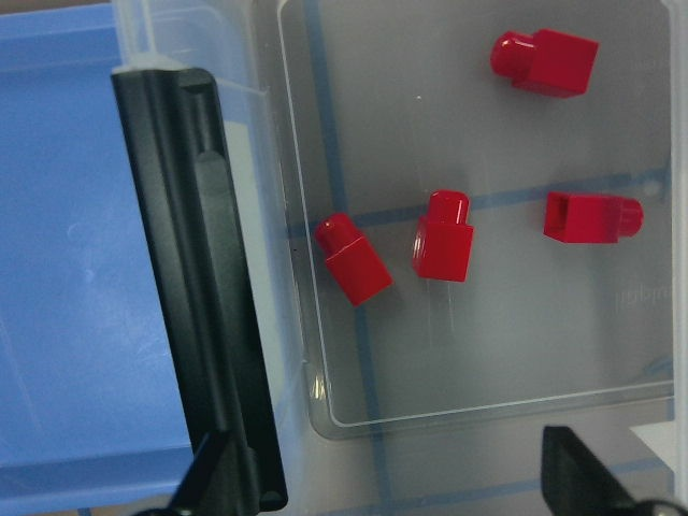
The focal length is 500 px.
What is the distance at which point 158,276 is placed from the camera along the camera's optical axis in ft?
0.586

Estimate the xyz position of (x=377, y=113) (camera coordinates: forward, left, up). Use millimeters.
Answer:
(335, -21, 99)

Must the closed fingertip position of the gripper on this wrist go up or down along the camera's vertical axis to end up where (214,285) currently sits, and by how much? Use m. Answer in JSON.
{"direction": "up", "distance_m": 0.048}

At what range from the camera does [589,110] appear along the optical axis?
1.113 ft

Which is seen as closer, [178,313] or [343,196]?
[178,313]

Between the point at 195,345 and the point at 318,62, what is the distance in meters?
0.219

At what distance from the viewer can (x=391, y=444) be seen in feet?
1.269

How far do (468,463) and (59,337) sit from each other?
0.324 m

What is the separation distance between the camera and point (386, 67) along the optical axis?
329 mm

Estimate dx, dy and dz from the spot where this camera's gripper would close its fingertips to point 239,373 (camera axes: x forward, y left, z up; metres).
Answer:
(0.031, 0.054, 0.014)

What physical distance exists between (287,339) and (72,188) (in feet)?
0.592

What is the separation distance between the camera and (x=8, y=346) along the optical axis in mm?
363

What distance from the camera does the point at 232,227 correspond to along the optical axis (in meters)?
0.183

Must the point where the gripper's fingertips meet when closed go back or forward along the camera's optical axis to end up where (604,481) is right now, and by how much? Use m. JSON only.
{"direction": "back", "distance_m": 0.047}

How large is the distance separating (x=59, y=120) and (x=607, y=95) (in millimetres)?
369

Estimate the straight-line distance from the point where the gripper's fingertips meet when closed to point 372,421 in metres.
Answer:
0.232

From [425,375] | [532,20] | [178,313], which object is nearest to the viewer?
[178,313]

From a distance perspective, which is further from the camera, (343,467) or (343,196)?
(343,467)

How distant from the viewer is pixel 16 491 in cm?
36.7

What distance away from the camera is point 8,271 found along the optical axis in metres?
0.352

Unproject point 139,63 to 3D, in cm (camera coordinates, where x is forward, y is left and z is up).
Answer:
(16.6, 6.9, 6.6)

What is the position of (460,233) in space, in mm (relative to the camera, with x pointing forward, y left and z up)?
(319, -73, 17)

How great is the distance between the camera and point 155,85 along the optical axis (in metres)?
0.166

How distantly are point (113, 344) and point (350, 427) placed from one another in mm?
187

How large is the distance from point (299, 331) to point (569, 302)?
20.0cm

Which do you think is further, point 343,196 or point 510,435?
point 510,435

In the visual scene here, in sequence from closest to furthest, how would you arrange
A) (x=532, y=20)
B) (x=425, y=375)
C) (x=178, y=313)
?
1. (x=178, y=313)
2. (x=532, y=20)
3. (x=425, y=375)
